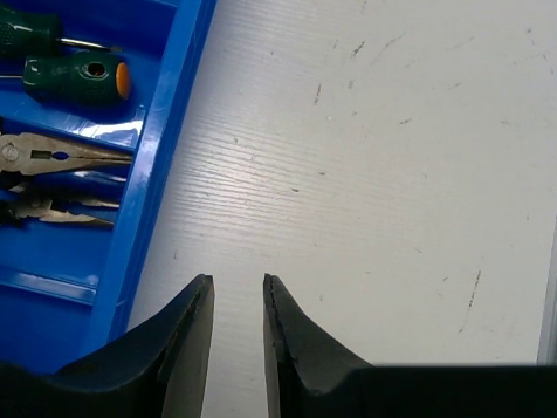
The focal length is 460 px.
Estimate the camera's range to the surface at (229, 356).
0.287 m
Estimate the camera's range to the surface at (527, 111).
0.337 m
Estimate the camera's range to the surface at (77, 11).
0.276 m
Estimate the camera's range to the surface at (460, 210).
0.321 m
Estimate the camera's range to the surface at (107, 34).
0.292 m
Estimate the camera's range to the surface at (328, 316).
0.298 m
